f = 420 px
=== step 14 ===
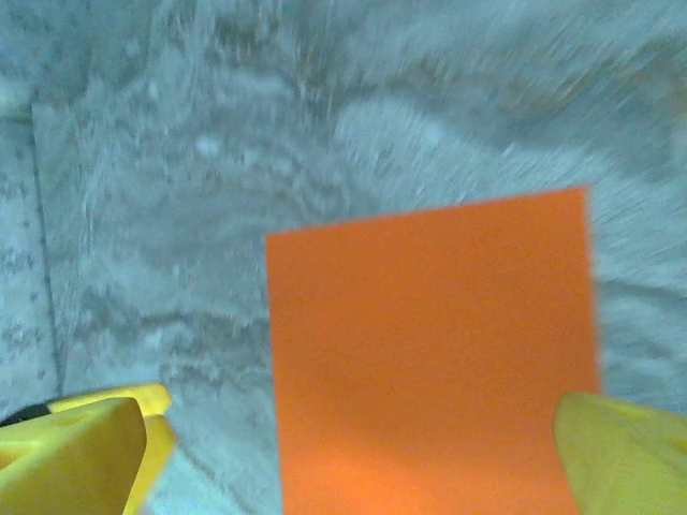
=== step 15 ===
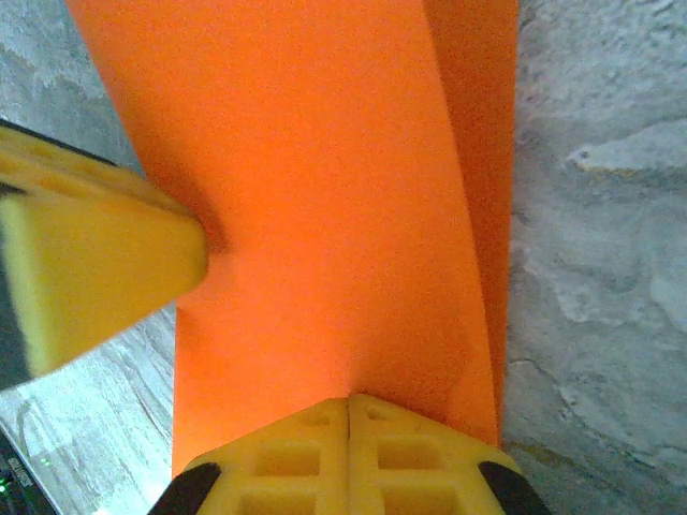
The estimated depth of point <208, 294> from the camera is 4.6 in.
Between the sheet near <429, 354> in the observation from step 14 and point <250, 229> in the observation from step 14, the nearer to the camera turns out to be the sheet near <429, 354> in the observation from step 14.
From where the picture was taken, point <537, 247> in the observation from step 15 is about 2.5 in away.
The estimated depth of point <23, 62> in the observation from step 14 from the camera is 22.4 in.
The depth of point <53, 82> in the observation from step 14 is 22.7 in.
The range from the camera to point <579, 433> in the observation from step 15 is 2.6 in.
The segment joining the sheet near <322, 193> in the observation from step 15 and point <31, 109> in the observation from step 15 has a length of 6.6 in.
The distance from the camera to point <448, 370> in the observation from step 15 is 2.9 in.
